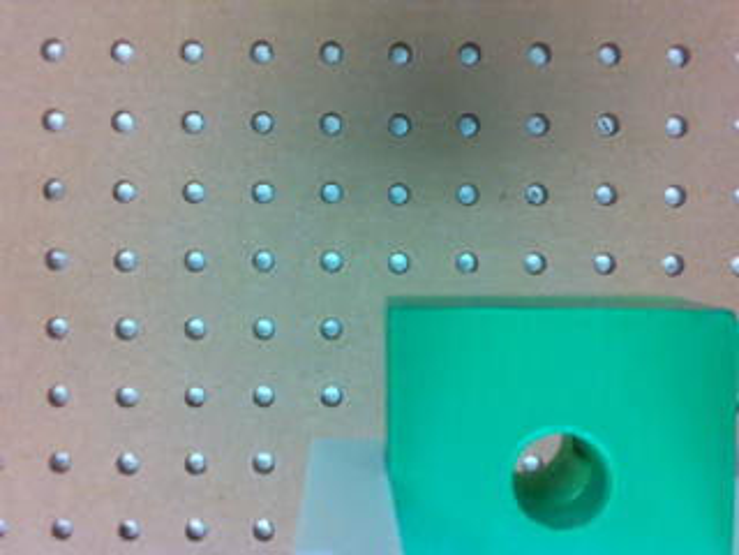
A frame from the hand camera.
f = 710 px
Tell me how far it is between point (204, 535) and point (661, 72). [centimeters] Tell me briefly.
Roughly 24.0 cm in a straight line.

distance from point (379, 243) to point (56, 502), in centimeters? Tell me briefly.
15.5 cm

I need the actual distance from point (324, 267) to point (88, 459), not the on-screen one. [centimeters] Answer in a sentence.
I get 11.4 cm.

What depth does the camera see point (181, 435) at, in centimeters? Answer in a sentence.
The camera is 26.7 cm from point (181, 435).

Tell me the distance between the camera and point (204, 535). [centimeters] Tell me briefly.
Maybe 26.8 cm.

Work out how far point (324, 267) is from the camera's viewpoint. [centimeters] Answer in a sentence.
Point (324, 267) sits about 26.5 cm away.

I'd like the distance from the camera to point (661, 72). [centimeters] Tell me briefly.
Roughly 26.0 cm.

